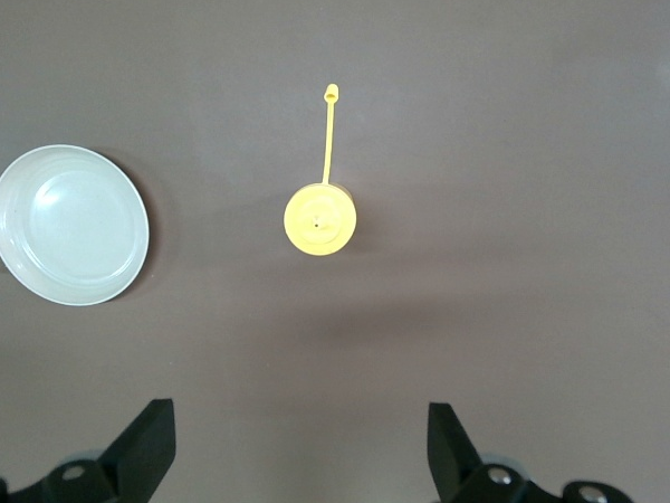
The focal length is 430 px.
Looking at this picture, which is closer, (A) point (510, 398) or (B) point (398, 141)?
(B) point (398, 141)

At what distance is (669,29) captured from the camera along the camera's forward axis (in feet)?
1.61

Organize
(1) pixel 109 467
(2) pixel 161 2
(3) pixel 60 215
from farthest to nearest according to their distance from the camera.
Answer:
(3) pixel 60 215 > (2) pixel 161 2 > (1) pixel 109 467

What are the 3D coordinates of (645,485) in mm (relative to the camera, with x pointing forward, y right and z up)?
(588, 427, -322)

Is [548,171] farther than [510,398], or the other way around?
[510,398]

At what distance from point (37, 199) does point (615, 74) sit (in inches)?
28.18

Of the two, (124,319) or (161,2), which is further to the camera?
(124,319)

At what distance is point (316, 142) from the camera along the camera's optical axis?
523mm

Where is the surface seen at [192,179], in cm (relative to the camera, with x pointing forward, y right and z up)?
(53.5, -17.6, 8.9)

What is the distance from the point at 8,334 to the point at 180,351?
9.37 inches

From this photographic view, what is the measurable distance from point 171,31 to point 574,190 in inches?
20.42

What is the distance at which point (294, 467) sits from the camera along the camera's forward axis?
0.60 meters

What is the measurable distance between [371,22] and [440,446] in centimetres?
49.1

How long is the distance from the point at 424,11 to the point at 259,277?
1.220 ft

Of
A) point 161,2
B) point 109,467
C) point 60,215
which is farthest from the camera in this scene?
point 60,215

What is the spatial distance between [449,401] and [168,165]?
475 mm

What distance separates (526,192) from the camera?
52.6cm

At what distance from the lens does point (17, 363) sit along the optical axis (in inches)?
23.08

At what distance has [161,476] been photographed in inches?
5.36

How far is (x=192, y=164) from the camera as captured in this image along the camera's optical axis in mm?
532

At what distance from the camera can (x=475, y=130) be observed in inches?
20.28

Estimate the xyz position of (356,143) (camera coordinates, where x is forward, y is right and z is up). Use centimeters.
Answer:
(52.2, 2.6, 13.0)

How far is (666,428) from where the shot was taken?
57.3 cm
